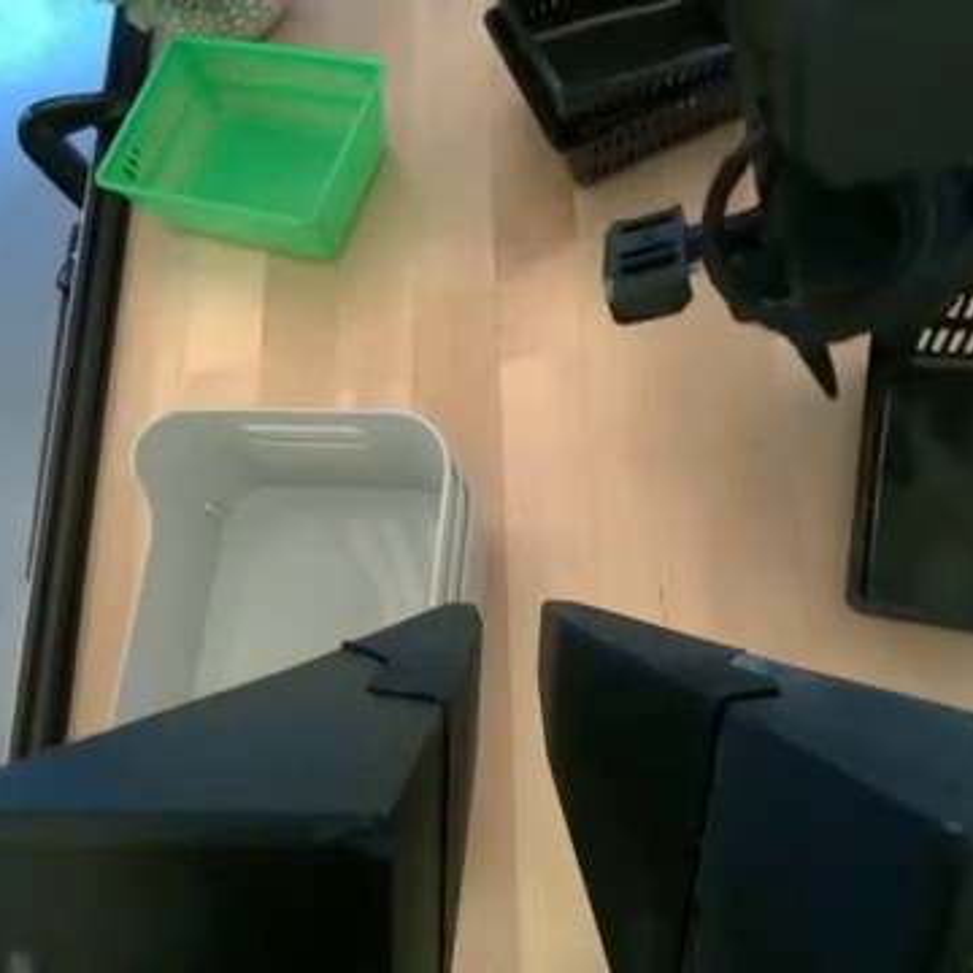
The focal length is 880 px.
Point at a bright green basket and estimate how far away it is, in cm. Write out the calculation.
Position in the image: (250, 144)
Endpoints: (134, 110), (376, 167)
Apparent size = √((376 − 134)² + (167 − 110)²) = 249 px
Real size ≈ 15.8 cm
Depth = focal length × real size / apparent size = 880 × 15.8 / 249 = 55.8 cm
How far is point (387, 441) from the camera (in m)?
0.404
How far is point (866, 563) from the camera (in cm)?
40.5
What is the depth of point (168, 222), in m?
0.575
